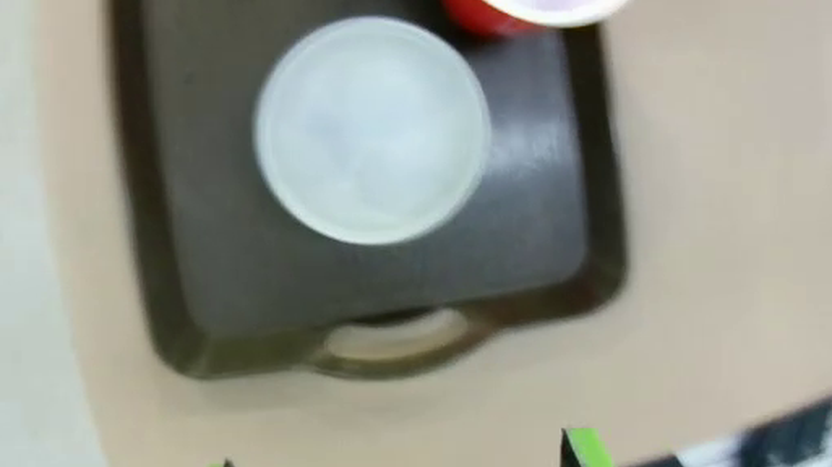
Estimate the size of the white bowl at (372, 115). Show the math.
Real span ≈ 12.3 cm
Edges: (261, 94), (484, 168)
Apparent span = sqrt((484 - 261)^2 + (168 - 94)^2) = 235 px
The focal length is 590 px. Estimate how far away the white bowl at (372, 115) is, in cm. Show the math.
Distance from the camera = focal length * real span / apparent span = 590 * 12.3 / 235 = 30.9 cm
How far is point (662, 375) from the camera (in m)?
0.364
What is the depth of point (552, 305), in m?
0.338
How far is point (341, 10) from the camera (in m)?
0.325
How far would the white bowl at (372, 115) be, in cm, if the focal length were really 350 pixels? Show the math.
Distance from the camera = focal length * real span / apparent span = 350 * 12.3 / 235 = 18.3 cm
